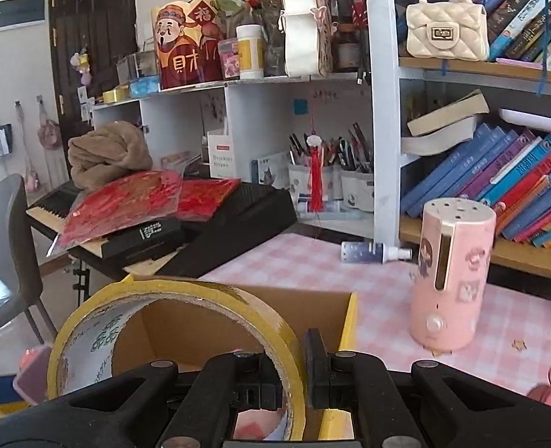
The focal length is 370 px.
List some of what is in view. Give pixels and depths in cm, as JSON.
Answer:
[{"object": "yellow tape roll", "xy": [184, 316], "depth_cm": 38.3}, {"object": "pink cylinder humidifier", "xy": [450, 276], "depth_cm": 35.7}, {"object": "small spray bottle", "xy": [374, 252], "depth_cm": 60.0}]

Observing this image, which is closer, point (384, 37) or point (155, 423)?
point (155, 423)

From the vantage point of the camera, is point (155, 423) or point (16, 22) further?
point (16, 22)

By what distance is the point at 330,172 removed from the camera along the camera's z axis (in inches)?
34.48

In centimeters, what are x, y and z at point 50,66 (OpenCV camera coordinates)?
(-154.2, -109.6, 207.1)

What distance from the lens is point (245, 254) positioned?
683 millimetres

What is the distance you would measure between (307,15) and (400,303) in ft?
1.513

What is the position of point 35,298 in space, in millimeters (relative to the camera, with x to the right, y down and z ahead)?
(-972, 281, 1268)

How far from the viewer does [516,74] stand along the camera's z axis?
417mm

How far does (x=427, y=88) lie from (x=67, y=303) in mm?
2144

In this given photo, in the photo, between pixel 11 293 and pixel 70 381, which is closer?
pixel 70 381

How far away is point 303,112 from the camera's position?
3.295 ft

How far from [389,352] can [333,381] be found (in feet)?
1.173

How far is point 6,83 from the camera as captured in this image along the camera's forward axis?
73.83 inches

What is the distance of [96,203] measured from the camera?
908 mm

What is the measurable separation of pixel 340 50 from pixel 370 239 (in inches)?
14.67

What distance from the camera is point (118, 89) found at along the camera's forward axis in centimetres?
119.0

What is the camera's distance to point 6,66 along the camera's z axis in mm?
1840
